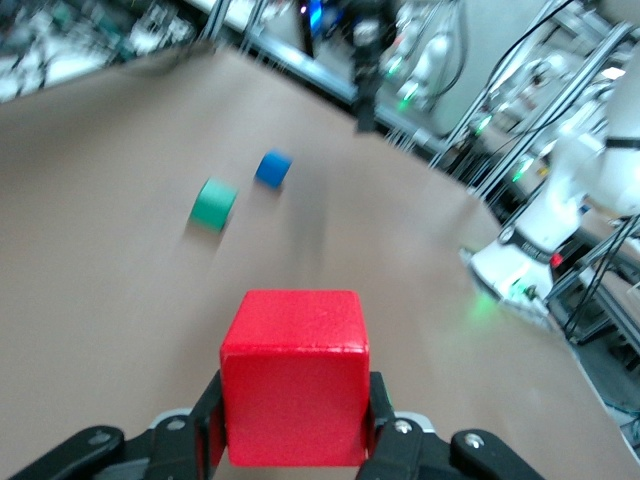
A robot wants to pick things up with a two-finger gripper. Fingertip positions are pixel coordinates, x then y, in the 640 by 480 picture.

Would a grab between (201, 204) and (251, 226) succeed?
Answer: No

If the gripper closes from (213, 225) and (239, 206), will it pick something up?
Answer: Yes

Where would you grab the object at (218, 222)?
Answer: [[191, 196], [234, 217]]

